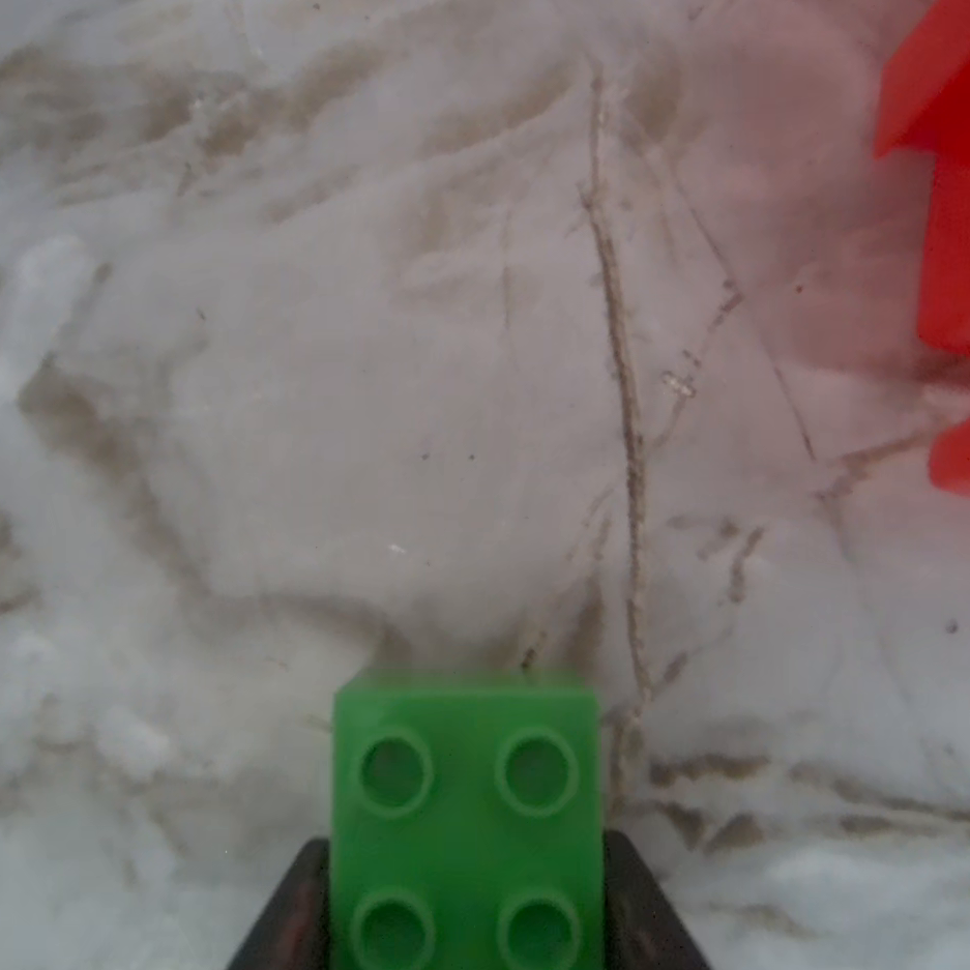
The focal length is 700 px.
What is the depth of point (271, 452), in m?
0.106
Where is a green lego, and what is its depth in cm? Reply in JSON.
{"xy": [467, 774], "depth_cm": 7.9}
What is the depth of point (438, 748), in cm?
7.9
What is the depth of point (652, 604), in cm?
10.2
